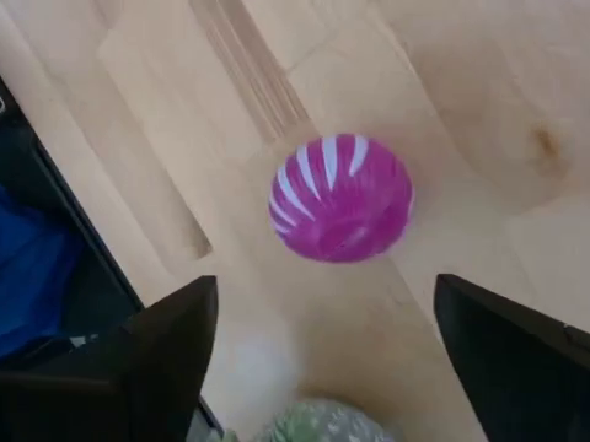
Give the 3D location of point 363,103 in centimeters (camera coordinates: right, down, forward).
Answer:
(2.8, -4.8, 16.4)

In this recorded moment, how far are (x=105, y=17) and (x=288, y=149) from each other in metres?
0.126

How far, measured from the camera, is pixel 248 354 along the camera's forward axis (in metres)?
0.248

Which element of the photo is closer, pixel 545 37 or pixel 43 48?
pixel 545 37

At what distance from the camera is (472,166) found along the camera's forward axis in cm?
15.3

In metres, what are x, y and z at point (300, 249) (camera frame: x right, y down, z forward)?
(0.002, 0.011, 0.149)

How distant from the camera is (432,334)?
0.185 meters

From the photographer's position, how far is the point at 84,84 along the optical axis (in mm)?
234

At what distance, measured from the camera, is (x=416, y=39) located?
0.147 meters

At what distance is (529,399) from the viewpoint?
71 mm

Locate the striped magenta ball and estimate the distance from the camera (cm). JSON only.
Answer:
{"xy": [338, 199], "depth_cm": 13.2}

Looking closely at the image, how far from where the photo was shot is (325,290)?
205 mm

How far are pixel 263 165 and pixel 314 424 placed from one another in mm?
131

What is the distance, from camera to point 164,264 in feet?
0.840

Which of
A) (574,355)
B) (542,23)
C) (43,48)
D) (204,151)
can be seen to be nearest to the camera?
(574,355)

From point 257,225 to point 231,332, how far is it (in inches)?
3.16

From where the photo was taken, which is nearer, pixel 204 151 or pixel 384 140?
pixel 384 140

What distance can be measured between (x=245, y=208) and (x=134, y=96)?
0.089 m
